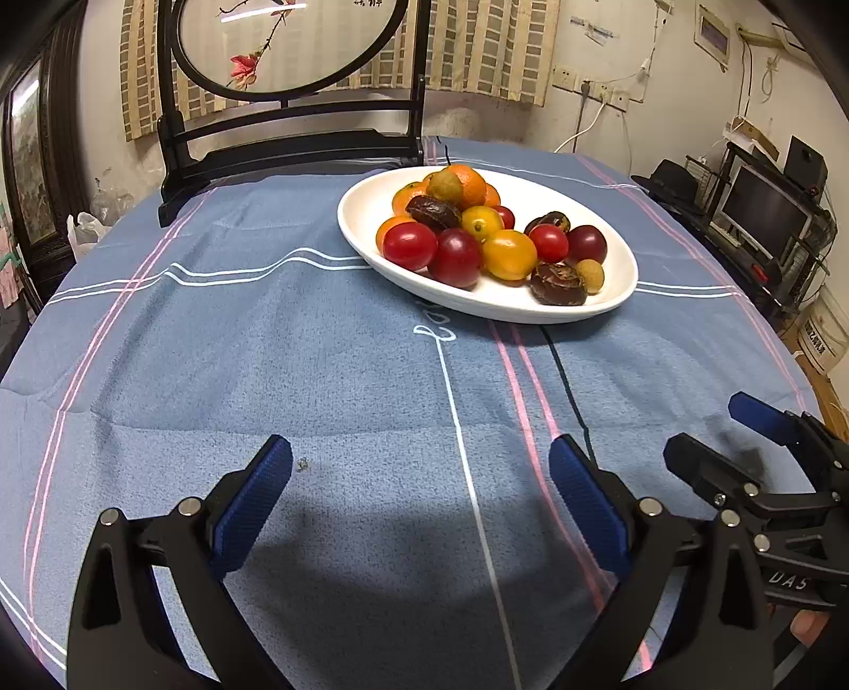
> Would taping a card over the right half of the image leave the dark red fruit seen at (x=552, y=243) mostly uncovered?
No
> From the camera's view, which side of the small red fruit seen at (x=408, y=243) faces away from the dark red fruit seen at (x=552, y=243), left or right, so a sideways reach there won't hit the dark red fruit seen at (x=552, y=243)?
Left
